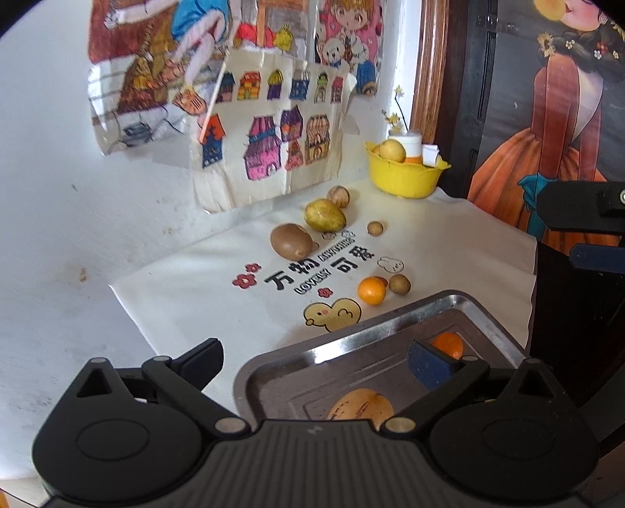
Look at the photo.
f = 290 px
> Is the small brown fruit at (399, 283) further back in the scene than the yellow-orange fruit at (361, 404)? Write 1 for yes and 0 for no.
1
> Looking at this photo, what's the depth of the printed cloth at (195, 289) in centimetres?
35.3 cm
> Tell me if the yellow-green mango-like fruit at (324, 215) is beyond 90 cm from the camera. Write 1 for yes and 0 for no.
0
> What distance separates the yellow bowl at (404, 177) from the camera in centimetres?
60.5 cm
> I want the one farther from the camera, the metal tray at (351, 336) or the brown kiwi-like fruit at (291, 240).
The brown kiwi-like fruit
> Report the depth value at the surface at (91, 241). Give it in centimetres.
30.0 cm
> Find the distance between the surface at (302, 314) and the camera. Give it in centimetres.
33.7 cm
